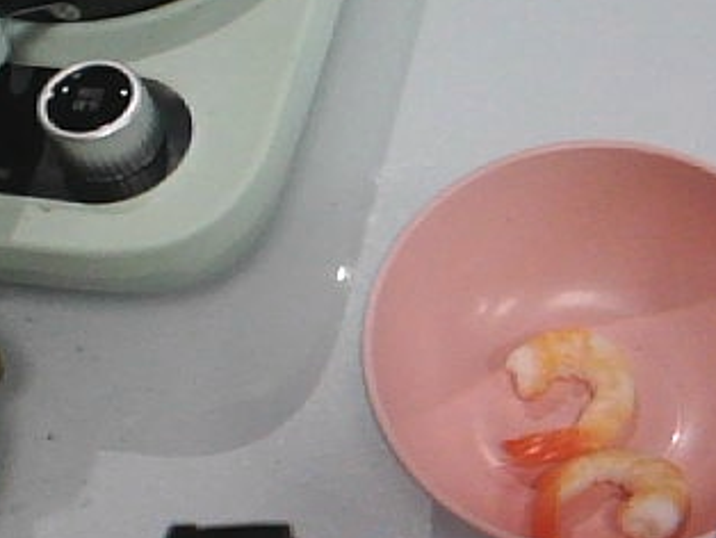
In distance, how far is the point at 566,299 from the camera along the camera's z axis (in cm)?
36.4

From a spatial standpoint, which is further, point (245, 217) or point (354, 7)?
point (354, 7)

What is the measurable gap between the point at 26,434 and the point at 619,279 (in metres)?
0.205

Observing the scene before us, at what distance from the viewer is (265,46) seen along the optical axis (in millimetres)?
385

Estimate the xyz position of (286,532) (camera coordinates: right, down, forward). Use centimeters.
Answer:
(-0.7, 2.4, 10.4)

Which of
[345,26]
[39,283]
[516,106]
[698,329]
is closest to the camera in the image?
[698,329]

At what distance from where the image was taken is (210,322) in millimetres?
402

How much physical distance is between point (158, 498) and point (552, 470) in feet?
0.423

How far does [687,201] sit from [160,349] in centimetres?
18.7

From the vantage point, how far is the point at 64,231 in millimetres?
358

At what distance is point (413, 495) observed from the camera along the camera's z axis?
1.166ft

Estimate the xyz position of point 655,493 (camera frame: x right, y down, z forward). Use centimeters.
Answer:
(8.6, 6.5, 31.5)

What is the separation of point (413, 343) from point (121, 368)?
116 millimetres

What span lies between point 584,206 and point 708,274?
0.147 ft

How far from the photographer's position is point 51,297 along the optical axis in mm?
417

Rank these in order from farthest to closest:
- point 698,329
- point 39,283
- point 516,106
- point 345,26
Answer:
point 345,26 > point 516,106 > point 39,283 > point 698,329

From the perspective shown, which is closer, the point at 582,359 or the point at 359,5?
the point at 582,359

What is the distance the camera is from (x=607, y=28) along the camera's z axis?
0.447 metres

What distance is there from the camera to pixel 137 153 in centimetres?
35.8

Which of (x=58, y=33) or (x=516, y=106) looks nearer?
(x=58, y=33)

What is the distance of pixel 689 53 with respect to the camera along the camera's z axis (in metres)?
0.434

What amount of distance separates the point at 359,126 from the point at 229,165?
0.090m

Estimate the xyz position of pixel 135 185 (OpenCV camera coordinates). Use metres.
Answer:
(-0.068, -0.026, 0.360)
